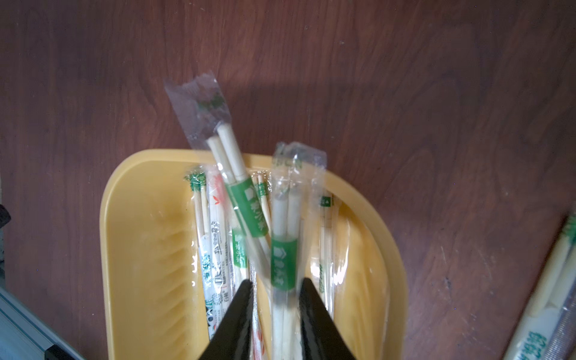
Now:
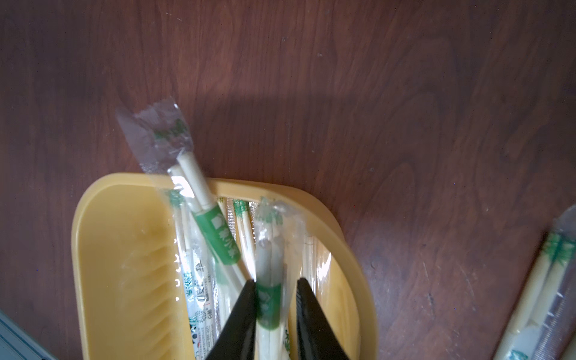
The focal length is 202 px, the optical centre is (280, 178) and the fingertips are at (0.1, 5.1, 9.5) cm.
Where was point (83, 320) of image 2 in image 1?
[106, 297]
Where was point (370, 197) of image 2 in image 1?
[389, 182]
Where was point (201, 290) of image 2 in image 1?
[218, 272]
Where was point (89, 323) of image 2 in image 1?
[111, 300]
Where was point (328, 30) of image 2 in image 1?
[351, 18]
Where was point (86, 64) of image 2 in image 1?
[108, 53]
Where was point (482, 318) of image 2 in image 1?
[499, 302]
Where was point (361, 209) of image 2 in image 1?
[379, 194]
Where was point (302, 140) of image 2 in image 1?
[322, 126]
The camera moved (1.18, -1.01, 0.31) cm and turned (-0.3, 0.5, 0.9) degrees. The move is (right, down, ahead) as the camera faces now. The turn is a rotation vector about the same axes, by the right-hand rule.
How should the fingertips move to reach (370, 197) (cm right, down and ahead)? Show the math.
Same point in image 1: (389, 182)
Lens distortion: small
Corrected for the turn = (389, 182) rotated by (0.3, -0.5, -0.9) degrees = (387, 179)
Disparity in y = 179 - 197 = -18 px
Pixels from centre = 179 - 178 = 1 px
Depth = (focal length * move down - pixels from centre * move ahead) / disparity = (202 * (-1.01) - 1 * 0.31) / (-18) = (-204.02 - 0.31) / (-18) = -204.33 / (-18) = 11.4 cm
Right of the camera = (x - centre x) * depth / focal length = (370 - 280) * 11.4 / 202 = 5.1 cm
Down from the camera = (y - centre y) * depth / focal length = (197 - 178) * 11.4 / 202 = 1.1 cm
Offset = (right, down, depth) - fingertips = (5.1, 1.1, 11.4) - (0.1, 5.1, 9.5) = (5.0, -4.0, 1.9) cm
Would the fingertips close on that exact spot? no
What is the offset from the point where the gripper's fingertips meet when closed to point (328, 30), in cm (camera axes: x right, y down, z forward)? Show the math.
Same point in image 1: (351, 18)
Lens distortion: small
Corrected for the turn = (351, 18) rotated by (0.3, -0.5, -0.9) degrees = (347, 16)
Disparity in x = 347 - 328 = 19 px
Pixels from centre = 347 - 280 = 67 px
Depth = (focal length * move right - pixels from centre * move ahead) / disparity = (202 * 1.18 - 67 * 0.31) / 19 = (238.36 - 20.77) / 19 = 217.59 / 19 = 11.5 cm
Right of the camera ≈ 2.7 cm
Down from the camera ≈ -7.9 cm
Offset = (right, down, depth) - fingertips = (2.7, -7.9, 11.5) - (0.1, 5.1, 9.5) = (2.6, -13.0, 2.0) cm
Would the fingertips close on that exact spot? no
